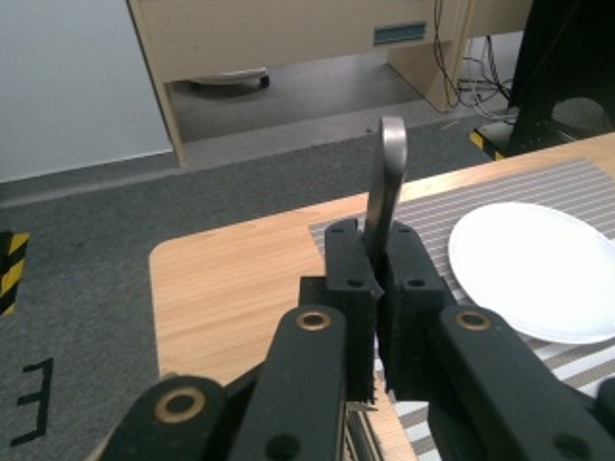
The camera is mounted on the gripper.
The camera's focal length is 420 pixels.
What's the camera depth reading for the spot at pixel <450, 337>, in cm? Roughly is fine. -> 7
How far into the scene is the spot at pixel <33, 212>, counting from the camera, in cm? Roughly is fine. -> 143
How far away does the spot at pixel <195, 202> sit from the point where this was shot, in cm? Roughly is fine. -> 144
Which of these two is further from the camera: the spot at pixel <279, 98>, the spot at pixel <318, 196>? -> spot at pixel <279, 98>
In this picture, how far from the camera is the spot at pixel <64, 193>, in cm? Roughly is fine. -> 149
